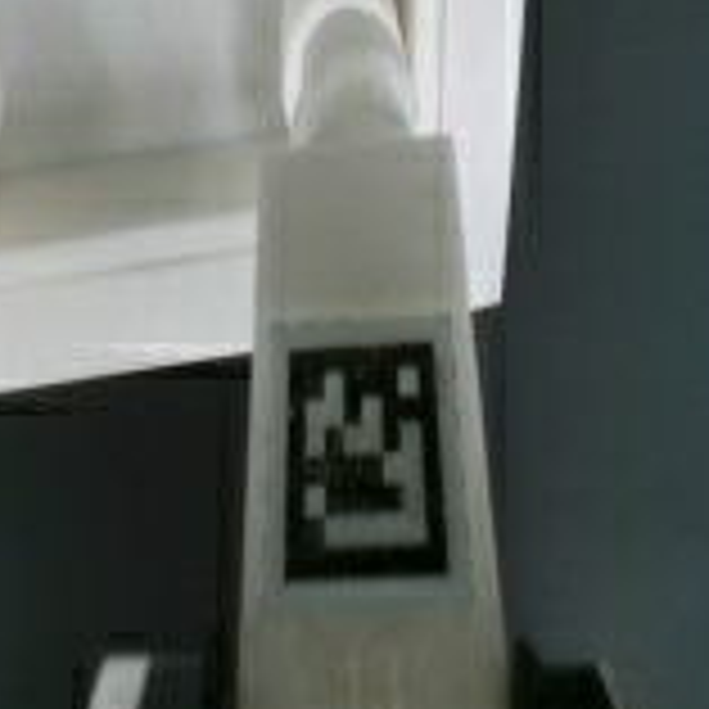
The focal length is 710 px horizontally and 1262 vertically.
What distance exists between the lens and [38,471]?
0.259 meters

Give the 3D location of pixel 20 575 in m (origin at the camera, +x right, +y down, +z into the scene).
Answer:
(-0.131, 0.049, 0.277)

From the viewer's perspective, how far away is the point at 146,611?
29.1cm

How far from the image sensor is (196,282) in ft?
0.668

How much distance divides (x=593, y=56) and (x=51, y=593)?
0.751ft

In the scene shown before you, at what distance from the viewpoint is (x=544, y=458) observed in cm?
28.4

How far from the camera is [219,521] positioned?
27.7 centimetres

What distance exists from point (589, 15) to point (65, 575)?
22.2 centimetres

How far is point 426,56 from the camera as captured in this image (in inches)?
7.42

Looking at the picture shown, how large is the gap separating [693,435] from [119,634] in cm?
23.6

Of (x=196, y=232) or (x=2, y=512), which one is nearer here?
(x=196, y=232)

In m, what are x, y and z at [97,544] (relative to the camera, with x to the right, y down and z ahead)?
(-0.100, 0.041, 0.275)

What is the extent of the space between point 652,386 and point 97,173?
0.205 metres

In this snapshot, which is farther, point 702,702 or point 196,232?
point 702,702

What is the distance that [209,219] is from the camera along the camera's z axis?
199 millimetres

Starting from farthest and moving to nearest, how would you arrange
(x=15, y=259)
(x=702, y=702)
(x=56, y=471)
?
(x=702, y=702)
(x=56, y=471)
(x=15, y=259)

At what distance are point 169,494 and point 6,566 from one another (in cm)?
6.6

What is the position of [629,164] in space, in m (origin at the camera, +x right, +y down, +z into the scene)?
(0.091, -0.035, 0.240)

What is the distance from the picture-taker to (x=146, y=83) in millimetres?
208

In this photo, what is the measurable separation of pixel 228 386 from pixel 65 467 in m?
0.063

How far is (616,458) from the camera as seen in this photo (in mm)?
288

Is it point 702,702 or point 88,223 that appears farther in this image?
point 702,702

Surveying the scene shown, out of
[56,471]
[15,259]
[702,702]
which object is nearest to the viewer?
[15,259]
